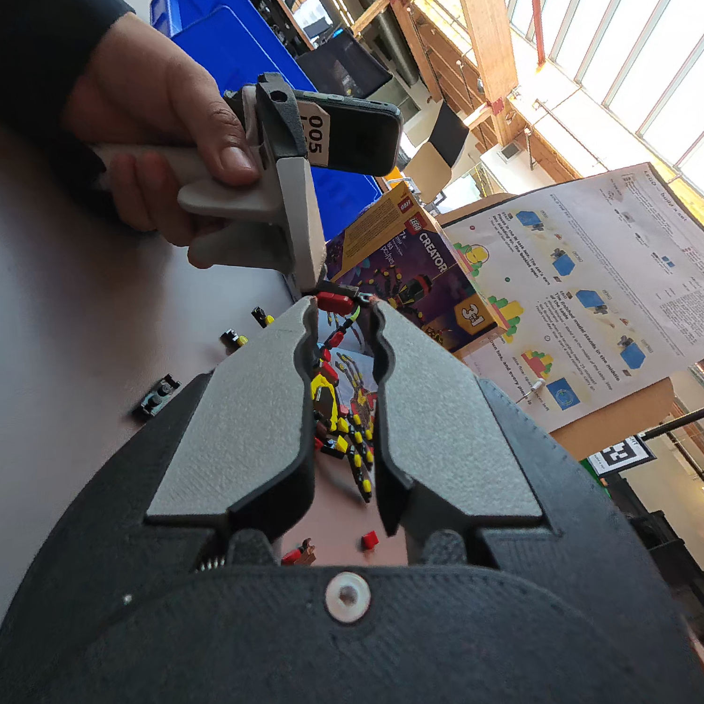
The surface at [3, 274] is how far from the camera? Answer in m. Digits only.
0.148
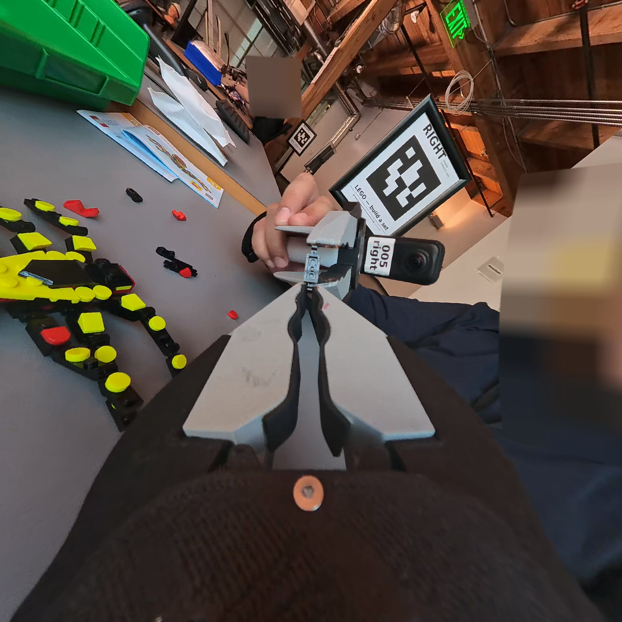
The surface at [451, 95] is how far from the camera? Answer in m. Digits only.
3.977
